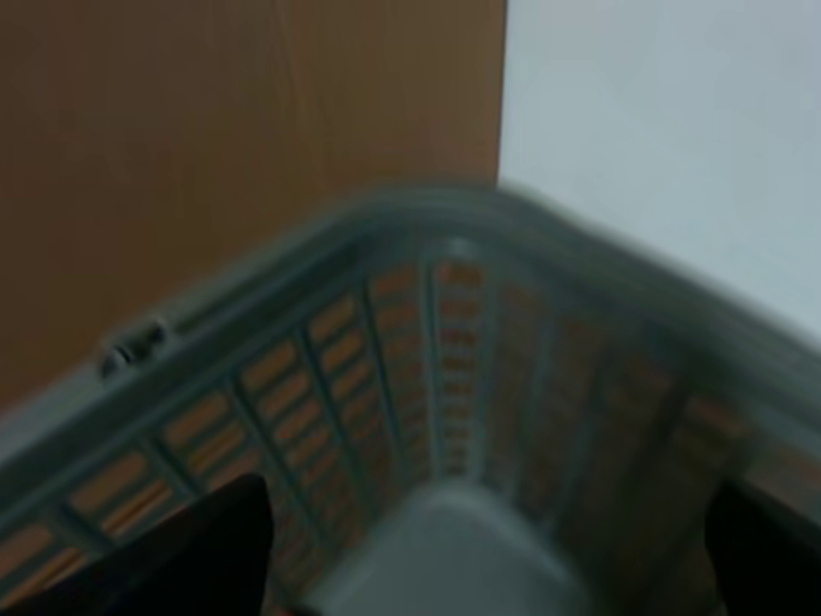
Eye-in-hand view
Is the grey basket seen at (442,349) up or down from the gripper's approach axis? The gripper should go down.
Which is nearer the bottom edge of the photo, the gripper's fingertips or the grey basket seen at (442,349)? The gripper's fingertips are nearer the bottom of the photo than the grey basket seen at (442,349).
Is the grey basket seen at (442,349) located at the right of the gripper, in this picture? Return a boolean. False
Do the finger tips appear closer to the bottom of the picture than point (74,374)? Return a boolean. True.
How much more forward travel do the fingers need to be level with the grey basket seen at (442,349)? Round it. Roughly 23 cm ahead of the tips.
